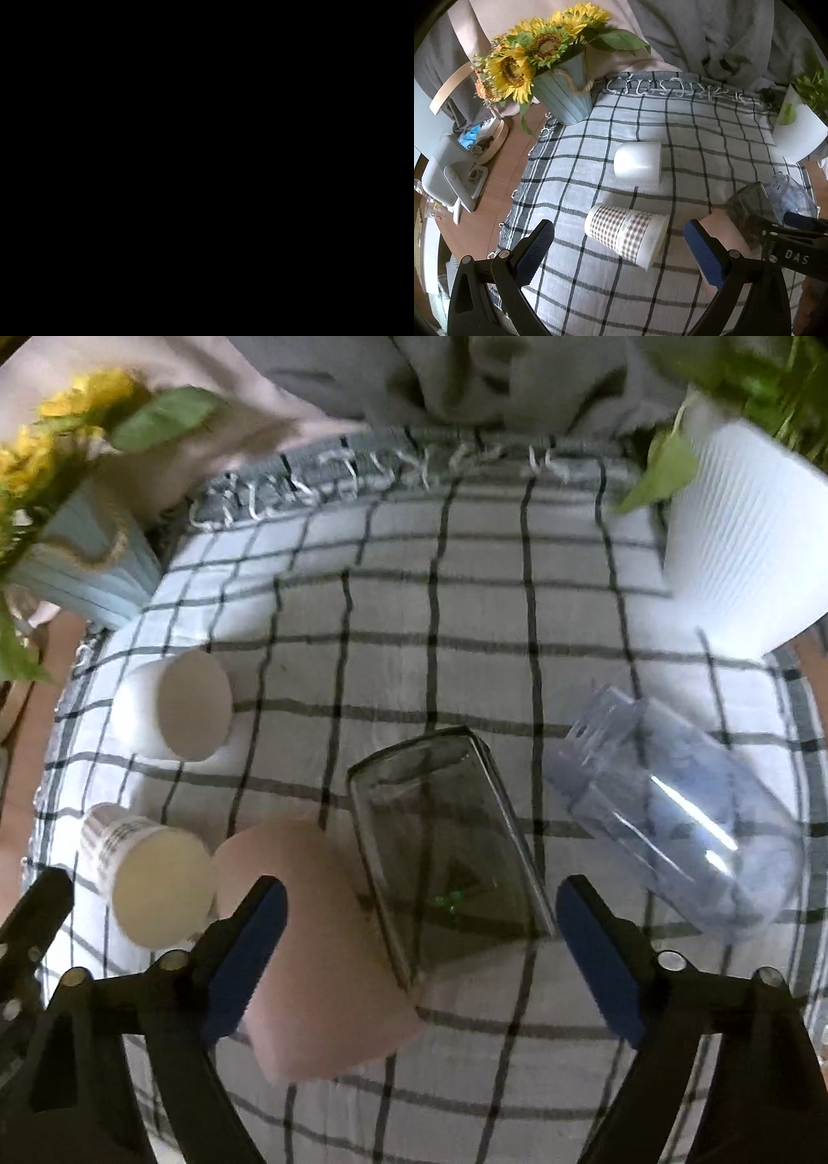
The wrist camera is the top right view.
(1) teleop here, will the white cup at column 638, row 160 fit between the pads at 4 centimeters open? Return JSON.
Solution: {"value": false}
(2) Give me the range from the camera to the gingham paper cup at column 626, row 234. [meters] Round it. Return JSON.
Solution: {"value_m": 0.16}
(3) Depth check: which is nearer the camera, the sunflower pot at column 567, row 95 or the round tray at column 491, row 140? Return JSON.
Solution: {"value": "sunflower pot"}
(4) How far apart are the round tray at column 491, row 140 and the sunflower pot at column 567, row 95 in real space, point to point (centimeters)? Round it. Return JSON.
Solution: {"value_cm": 32}
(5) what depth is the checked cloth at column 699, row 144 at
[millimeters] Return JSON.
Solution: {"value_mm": 270}
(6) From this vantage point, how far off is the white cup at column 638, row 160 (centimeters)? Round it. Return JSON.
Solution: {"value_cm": 21}
